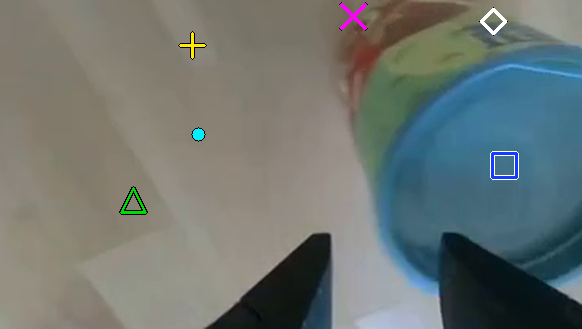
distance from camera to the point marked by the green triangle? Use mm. About 204 mm
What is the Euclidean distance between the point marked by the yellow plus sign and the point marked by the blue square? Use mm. About 110 mm
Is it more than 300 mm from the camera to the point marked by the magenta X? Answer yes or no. No
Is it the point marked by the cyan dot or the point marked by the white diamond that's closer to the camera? The point marked by the white diamond
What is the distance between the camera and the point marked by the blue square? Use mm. About 122 mm
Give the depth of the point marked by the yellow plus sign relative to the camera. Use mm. About 179 mm
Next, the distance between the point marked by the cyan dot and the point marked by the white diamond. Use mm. About 110 mm
